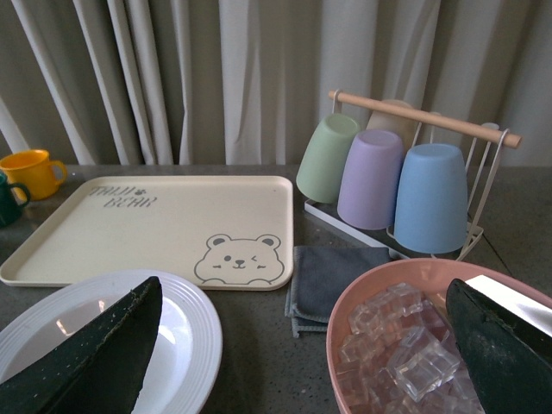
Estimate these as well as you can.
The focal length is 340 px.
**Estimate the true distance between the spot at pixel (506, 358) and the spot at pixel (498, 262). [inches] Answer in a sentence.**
A string stretched from the spot at pixel (506, 358) to the spot at pixel (498, 262) would measure 17.2 in.

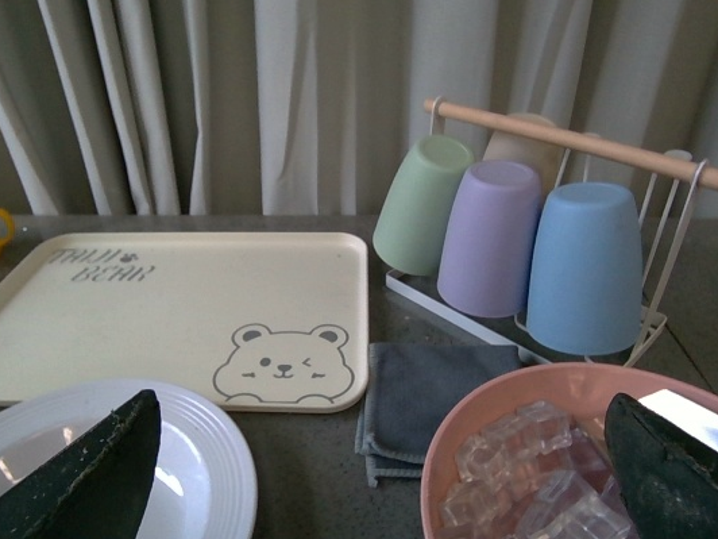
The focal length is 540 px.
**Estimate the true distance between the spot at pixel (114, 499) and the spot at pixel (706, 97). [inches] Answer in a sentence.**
A string stretched from the spot at pixel (114, 499) to the spot at pixel (706, 97) would measure 29.5 in.

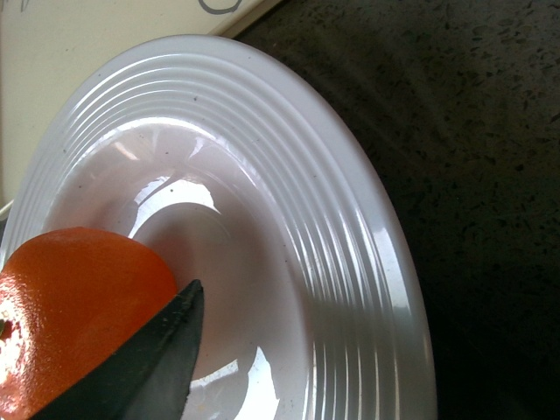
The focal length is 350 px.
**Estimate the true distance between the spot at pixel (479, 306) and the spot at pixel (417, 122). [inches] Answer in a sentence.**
A string stretched from the spot at pixel (479, 306) to the spot at pixel (417, 122) would measure 2.1 in.

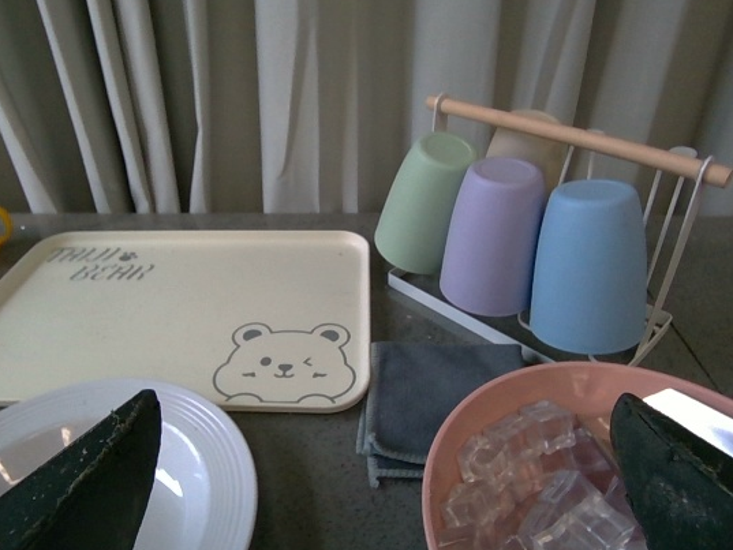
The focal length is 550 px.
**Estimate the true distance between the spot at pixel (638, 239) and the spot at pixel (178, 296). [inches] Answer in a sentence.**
A string stretched from the spot at pixel (638, 239) to the spot at pixel (178, 296) would measure 16.0 in.

